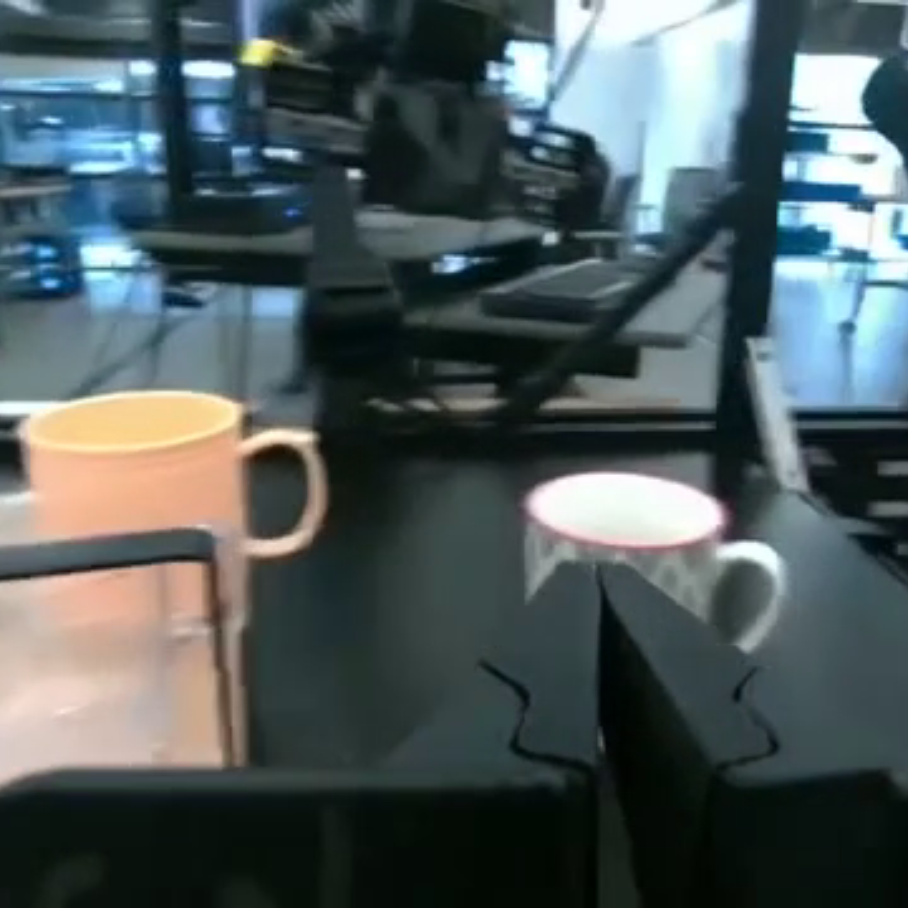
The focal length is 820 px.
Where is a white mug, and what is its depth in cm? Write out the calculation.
Pixel: (624, 518)
Edges: (529, 521), (783, 585)
Span in the image = sqrt((783 - 529)^2 + (585 - 521)^2) = 262 px
True span: about 11.2 cm
Depth = focal length * true span / span in the image = 820 * 11.2 / 262 = 35.1 cm
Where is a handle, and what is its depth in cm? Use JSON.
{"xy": [258, 551], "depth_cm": 39.6}
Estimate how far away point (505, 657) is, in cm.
7.6
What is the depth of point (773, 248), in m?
0.735
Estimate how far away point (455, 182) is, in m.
0.419
